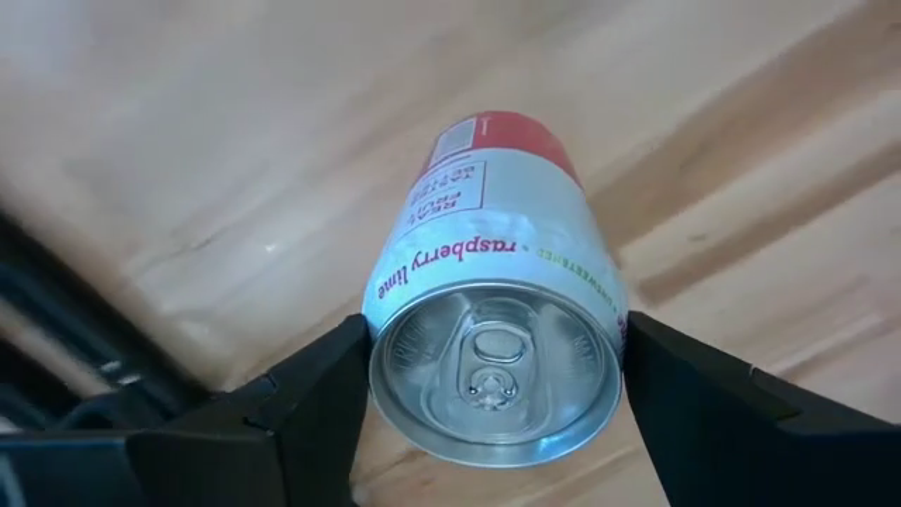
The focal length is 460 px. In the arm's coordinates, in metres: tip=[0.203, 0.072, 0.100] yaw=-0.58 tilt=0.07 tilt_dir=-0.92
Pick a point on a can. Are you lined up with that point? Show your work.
Can: at (496, 307)
Going straight down, the gripper lands at: (496, 337)
Offset right in the image: about -0.002 m
Offset up in the image: about 0.013 m
Image right, in the arm's axes = (cos(yaw), sin(yaw)) = (cos(-0.58), sin(-0.58)) = (0.836, -0.548)
Image up, in the arm's axes = (-sin(yaw), cos(yaw)) = (0.548, 0.836)
Move = offset right * image right + offset up * image up = -0.002 * (0.836, -0.548) + 0.013 * (0.548, 0.836) = (0.005, 0.012) m
New position = tip + move = (0.203, 0.072) + (0.005, 0.012) = (0.208, 0.084) m
Length of the move = sqrt(0.005^2 + 0.012^2) = 0.013 m
Lined up (within 0.02 m)? 0.013 < 0.02, so yes
